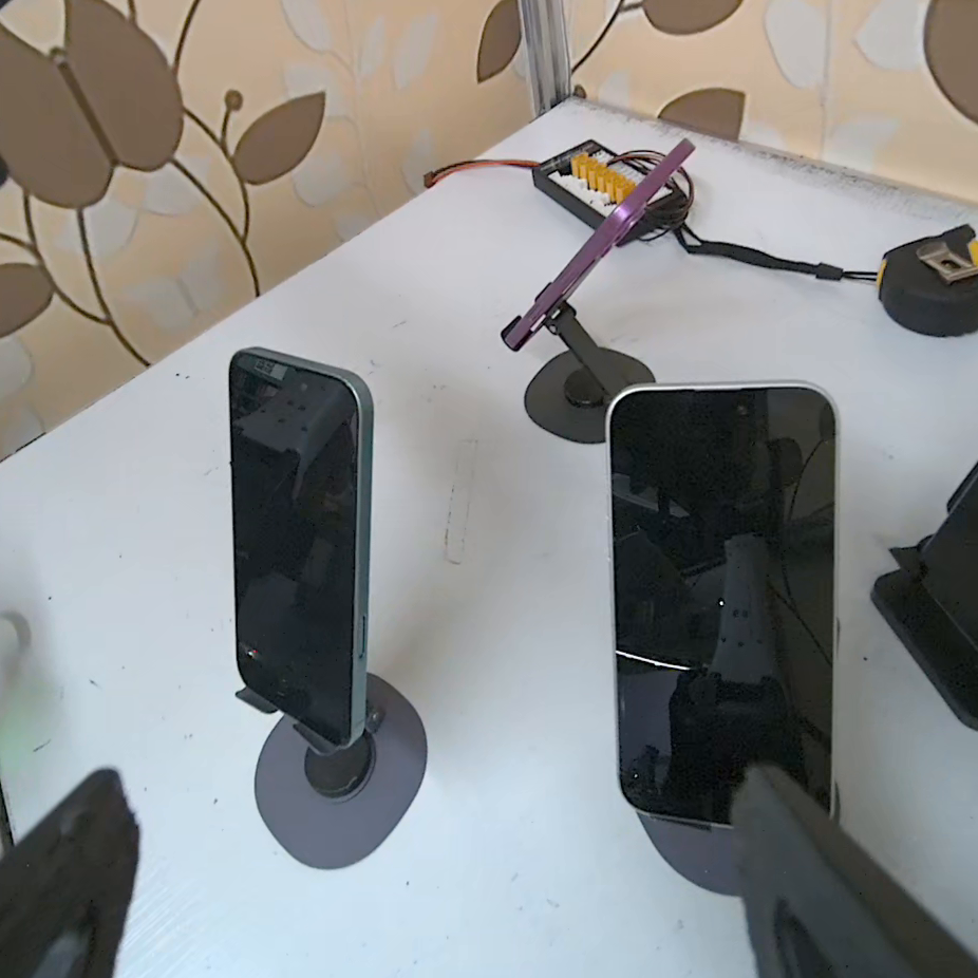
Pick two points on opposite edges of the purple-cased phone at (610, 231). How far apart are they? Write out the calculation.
Physical span ≈ 14.8 cm
Edges: (507, 344), (692, 144)
Span in pixels = √((692 - 507)² + (344 - 144)²) = 272 px
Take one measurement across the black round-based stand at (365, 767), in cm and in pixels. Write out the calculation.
Physical span ≈ 8.5 cm
Edges: (262, 817), (426, 738)
Span in pixels = √((426 - 262)² + (817 - 738)²) = 182 px
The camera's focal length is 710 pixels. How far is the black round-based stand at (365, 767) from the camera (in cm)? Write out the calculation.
Distance from the camera = focal length × physical span / span in pixels = 710 × 8.5 / 182 = 33.2 cm
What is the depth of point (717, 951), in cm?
27.0
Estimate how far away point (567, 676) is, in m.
0.354
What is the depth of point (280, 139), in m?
0.684
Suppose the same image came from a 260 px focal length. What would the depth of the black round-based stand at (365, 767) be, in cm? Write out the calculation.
Distance from the camera = focal length × physical span / span in pixels = 260 × 8.5 / 182 = 12.1 cm
